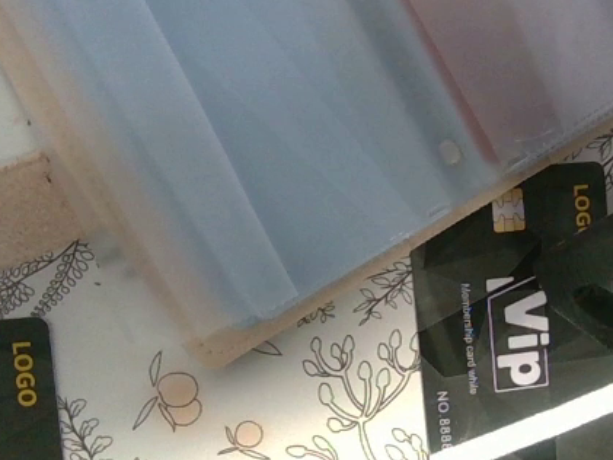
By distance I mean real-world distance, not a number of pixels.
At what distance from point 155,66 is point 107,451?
91mm

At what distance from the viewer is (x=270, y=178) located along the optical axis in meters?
0.15

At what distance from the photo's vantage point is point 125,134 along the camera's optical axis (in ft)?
0.48

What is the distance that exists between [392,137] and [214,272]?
5.1 centimetres

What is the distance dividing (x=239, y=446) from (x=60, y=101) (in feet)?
0.29

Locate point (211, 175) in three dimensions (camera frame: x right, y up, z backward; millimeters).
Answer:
(-20, 12, -147)

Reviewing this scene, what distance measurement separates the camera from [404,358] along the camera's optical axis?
158 mm

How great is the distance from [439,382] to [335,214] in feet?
0.17

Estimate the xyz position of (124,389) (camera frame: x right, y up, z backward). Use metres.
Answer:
(-0.043, -0.038, -0.156)

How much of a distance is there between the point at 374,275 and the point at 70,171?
75 mm

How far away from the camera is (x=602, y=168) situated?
15.9 centimetres

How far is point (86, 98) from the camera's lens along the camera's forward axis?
0.483 feet

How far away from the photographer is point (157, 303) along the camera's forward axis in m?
0.15

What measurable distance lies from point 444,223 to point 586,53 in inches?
2.11

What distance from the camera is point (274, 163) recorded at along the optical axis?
0.484 ft

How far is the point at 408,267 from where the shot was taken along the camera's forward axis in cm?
15.8

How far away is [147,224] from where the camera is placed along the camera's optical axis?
15.0 centimetres

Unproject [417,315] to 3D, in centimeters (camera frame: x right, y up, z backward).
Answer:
(2.9, -2.2, -15.8)
